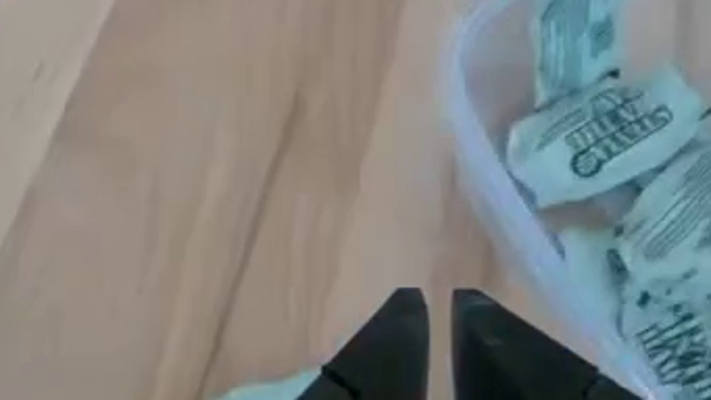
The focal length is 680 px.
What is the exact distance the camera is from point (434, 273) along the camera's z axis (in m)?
0.183

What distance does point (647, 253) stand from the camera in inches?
6.90

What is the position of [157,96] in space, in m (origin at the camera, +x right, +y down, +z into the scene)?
(-0.060, -0.031, 0.205)

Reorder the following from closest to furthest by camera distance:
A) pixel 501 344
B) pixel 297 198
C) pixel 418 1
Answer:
pixel 501 344 → pixel 297 198 → pixel 418 1

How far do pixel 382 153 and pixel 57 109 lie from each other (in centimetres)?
9.8

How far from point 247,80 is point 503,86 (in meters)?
0.078

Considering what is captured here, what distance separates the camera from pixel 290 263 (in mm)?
185

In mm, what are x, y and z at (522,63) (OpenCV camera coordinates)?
(52, -42, 208)

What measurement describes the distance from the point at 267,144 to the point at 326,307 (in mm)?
52

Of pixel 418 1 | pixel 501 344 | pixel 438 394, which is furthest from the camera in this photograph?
pixel 418 1

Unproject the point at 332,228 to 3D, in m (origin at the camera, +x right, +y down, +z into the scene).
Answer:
(-0.006, 0.008, 0.189)

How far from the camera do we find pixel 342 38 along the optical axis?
0.213m

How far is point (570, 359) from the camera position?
7.8 centimetres

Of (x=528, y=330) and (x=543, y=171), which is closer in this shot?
(x=528, y=330)

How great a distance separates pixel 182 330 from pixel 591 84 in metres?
0.136

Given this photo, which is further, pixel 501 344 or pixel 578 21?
pixel 578 21

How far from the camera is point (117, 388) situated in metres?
0.172

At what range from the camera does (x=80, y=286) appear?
0.599 feet

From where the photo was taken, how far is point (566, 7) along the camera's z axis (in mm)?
175

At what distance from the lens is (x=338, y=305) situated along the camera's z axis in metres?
0.180

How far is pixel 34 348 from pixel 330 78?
0.366 feet

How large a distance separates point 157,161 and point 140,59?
0.036m
